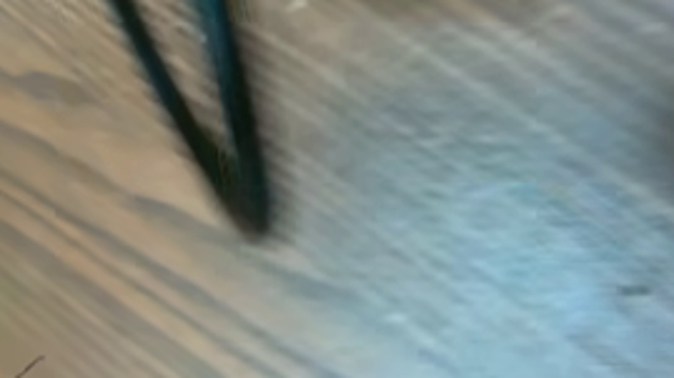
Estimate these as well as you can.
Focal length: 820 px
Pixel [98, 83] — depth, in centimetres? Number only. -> 17.3
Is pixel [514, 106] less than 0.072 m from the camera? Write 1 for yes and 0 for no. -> 0
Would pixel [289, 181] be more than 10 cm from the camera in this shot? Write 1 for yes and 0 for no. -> 1
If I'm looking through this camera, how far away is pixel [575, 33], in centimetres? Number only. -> 11.8
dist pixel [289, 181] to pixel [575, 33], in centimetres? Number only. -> 6.0
